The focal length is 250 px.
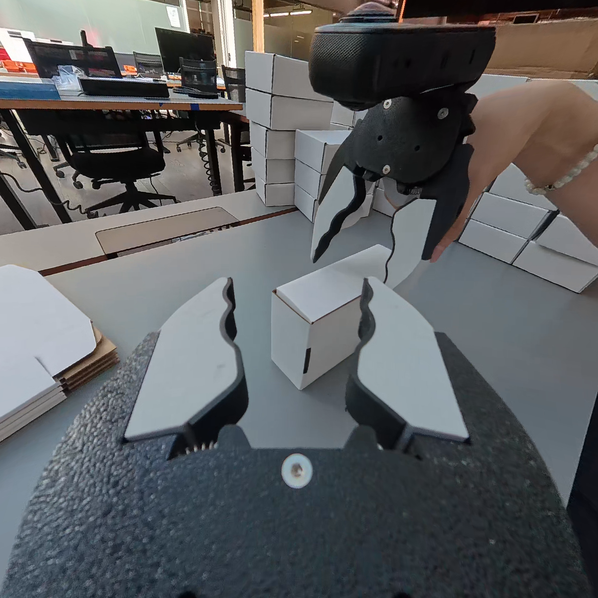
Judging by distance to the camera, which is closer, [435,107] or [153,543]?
[153,543]

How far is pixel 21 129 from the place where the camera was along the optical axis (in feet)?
4.235

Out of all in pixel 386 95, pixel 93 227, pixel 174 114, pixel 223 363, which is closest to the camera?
pixel 223 363

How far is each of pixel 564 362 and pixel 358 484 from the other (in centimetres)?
42.9

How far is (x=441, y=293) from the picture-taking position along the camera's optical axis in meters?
0.411

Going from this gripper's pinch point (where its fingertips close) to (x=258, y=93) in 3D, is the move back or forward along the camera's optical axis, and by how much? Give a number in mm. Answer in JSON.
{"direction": "forward", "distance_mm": 350}

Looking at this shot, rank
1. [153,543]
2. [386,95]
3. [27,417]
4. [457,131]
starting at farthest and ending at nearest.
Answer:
1. [27,417]
2. [457,131]
3. [386,95]
4. [153,543]

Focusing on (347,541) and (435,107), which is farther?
(435,107)

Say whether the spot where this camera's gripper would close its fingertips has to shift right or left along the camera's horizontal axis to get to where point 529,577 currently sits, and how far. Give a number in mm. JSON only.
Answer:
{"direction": "right", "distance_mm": 35}

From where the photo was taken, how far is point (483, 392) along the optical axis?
68mm

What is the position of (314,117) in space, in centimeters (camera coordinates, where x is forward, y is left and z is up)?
(52.9, -3.2, 38.3)

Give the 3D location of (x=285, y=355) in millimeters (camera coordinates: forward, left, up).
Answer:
(257, 14, -58)

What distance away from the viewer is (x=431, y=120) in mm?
157

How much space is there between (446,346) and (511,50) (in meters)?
0.932

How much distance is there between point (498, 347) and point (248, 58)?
65.4cm

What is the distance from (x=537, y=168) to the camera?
19.9 centimetres

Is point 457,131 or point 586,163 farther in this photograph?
point 586,163

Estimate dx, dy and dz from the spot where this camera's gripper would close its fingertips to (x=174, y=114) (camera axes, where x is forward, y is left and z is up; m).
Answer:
(1.358, 0.744, 1.091)

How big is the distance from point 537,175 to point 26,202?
3.219 m

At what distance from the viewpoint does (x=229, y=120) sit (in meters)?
1.650

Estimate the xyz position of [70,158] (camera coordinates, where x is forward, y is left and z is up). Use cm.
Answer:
(160.0, 145.5, 89.7)

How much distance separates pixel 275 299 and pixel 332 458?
18.3 cm

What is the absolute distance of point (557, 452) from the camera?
0.779 ft

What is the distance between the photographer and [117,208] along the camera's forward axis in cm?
210.3

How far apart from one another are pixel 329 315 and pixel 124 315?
0.912 ft

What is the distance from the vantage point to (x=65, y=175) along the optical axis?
2601 mm

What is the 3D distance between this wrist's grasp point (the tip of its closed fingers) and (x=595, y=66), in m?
0.868
